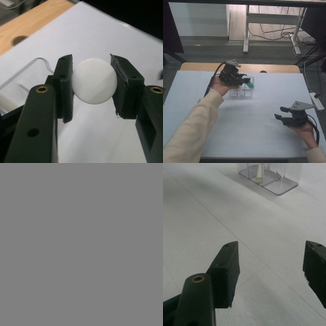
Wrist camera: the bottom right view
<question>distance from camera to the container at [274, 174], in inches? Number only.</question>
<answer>9.4</answer>
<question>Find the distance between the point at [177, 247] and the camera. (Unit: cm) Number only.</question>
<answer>20.7</answer>
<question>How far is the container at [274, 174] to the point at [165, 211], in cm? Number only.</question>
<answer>19.1</answer>
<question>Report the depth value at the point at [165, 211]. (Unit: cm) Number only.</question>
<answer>26.0</answer>
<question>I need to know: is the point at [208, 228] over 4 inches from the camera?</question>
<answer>yes</answer>
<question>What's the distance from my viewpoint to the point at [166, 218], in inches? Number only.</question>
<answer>9.8</answer>
